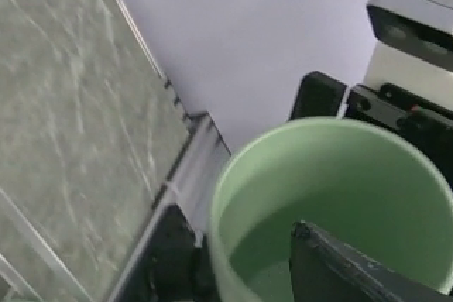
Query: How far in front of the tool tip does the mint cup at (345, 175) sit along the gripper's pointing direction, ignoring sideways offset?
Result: About 5.2 cm.
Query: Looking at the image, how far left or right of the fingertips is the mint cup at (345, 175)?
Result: 7.8 cm to the right.
